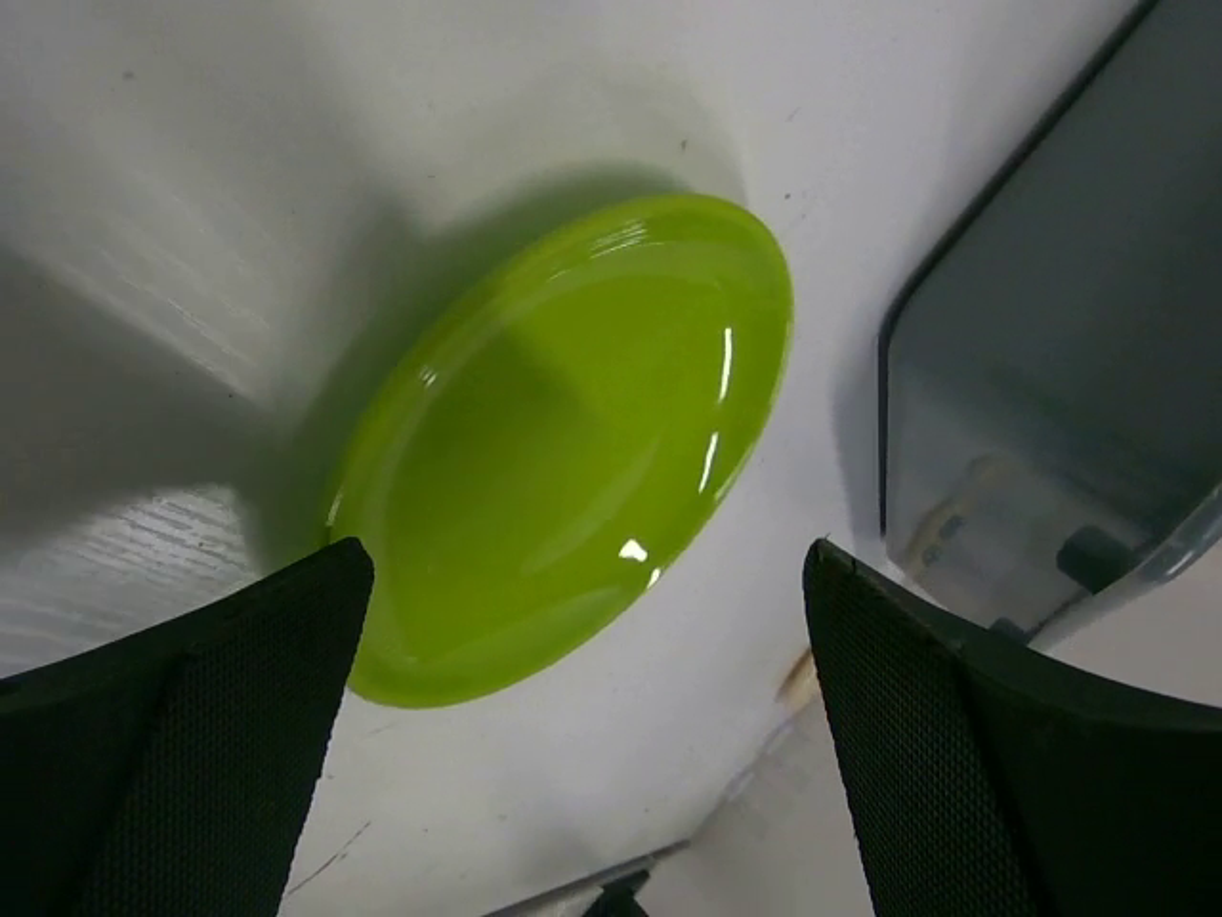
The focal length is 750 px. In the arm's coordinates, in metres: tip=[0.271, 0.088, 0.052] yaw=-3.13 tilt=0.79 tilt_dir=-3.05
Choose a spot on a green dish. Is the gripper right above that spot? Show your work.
Green dish: at (558, 438)
Where the gripper would land: (470, 455)
Gap right in the image ≈ 0.026 m
Gap up in the image ≈ -0.011 m (measured parallel to the ground, though from here the point appears above the landing spot)
Image right, in the arm's axes = (cos(yaw), sin(yaw)) = (cos(-3.13), sin(-3.13)) = (-1.000, -0.012)
Image up, in the arm's axes = (-sin(yaw), cos(yaw)) = (0.012, -1.000)
Move = gap right × image right + gap up × image up = 0.026 × (-1.000, -0.012) + (-0.011) × (0.012, -1.000) = (-0.026, 0.011) m
Goal = tip + move = (0.271, 0.088) + (-0.026, 0.011) = (0.245, 0.099) m
Length of the move = √((-0.026)² + 0.011²) = 0.028 m
Lined up (within 0.02 m)? 0.028 ≥ 0.02, so no
